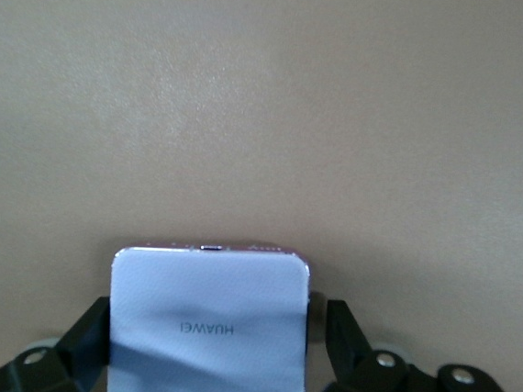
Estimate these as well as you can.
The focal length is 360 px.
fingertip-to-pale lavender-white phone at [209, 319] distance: 0.036 m
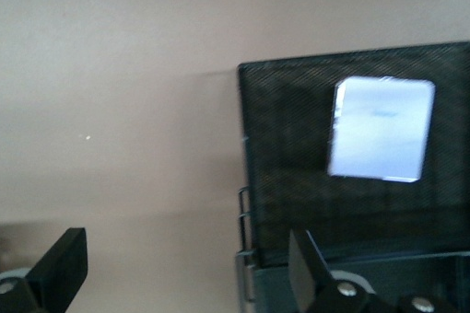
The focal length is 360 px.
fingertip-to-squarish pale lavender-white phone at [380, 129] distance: 0.202 m
